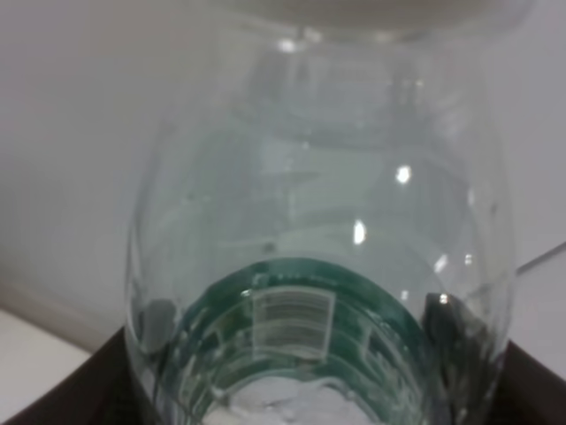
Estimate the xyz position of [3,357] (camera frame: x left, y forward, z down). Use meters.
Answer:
(0.201, 0.389, 0.103)

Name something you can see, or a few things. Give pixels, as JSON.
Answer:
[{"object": "drink", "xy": [317, 248]}]

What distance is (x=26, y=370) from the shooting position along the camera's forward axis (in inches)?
15.46

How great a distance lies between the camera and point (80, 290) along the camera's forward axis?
44.6 cm

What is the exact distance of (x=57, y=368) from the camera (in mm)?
406

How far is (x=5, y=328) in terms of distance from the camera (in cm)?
40.2

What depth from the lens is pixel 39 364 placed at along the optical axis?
15.76 inches

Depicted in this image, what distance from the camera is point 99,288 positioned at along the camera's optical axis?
1.451ft

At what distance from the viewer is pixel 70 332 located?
0.454 metres

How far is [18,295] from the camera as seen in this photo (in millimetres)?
448
